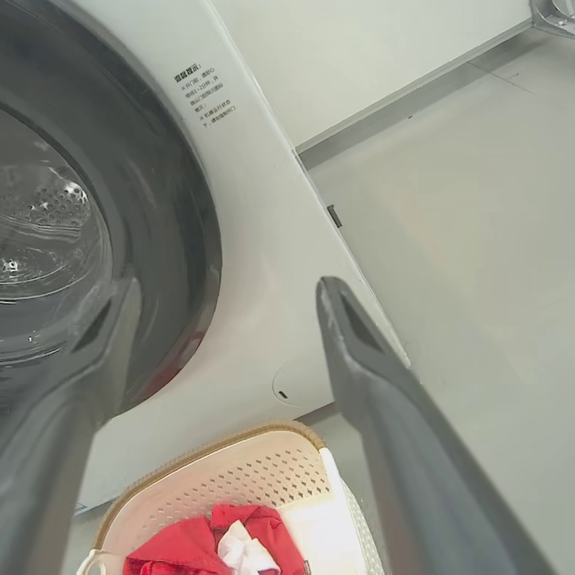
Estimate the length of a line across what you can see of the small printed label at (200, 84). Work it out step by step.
Actual size: about 4.4 cm
Edge pixels: (190, 65), (219, 120)
Size in the image = sqrt((219 - 190)^2 + (120 - 65)^2) = 62 px
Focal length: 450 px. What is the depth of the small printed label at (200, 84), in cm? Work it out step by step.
Depth = focal length * actual size / size in the image = 450 * 4.4 / 62 = 31.9 cm
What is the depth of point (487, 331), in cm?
58.1
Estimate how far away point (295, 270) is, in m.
0.453
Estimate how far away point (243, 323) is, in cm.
48.5
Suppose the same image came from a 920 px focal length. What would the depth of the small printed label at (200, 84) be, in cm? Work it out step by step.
Depth = focal length * actual size / size in the image = 920 * 4.4 / 62 = 65.3 cm
